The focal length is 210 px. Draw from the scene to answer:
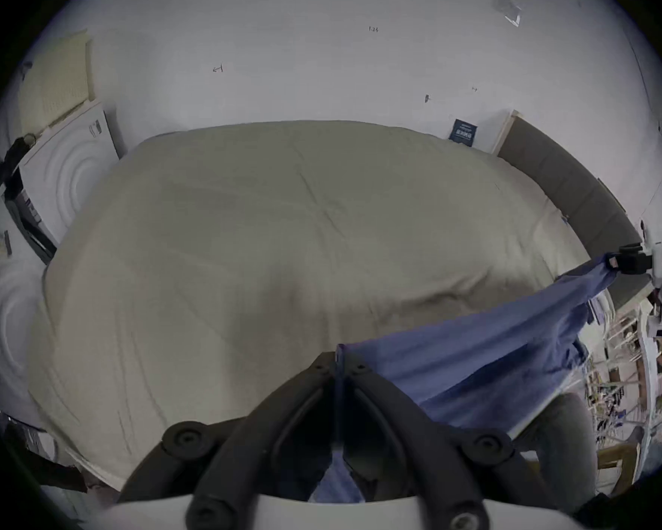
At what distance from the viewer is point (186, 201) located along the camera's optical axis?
1.262 feet

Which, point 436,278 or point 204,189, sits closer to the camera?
point 436,278

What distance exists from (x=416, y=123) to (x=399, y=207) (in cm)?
81.7

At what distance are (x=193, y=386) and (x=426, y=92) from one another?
130.1 centimetres

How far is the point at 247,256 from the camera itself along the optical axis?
1.039 feet

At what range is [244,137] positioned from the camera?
2.055 feet

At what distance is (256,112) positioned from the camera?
771 mm

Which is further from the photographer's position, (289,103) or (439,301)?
(289,103)

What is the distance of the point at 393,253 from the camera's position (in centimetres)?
35.0

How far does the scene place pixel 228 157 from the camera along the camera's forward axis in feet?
1.682

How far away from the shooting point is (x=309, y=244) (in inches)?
13.46

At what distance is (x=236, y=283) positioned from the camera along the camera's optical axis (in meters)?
0.289

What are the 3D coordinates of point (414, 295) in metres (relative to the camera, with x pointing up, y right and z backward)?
(-0.047, 0.127, -0.306)

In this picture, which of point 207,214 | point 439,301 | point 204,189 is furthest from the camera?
point 204,189

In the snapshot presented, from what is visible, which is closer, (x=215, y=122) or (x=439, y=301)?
(x=439, y=301)

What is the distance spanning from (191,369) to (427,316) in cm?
33.3

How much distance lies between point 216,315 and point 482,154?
1.316 m

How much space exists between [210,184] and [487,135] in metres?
1.466

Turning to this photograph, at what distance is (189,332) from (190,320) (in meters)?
0.017

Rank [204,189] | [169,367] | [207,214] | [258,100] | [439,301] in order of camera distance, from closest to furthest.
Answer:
[169,367] < [439,301] < [207,214] < [204,189] < [258,100]

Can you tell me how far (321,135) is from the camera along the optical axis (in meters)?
0.662

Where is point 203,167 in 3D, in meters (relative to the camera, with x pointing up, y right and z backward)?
(0.265, -0.350, -0.476)

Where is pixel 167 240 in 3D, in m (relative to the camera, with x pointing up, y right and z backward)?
(0.045, -0.303, -0.319)
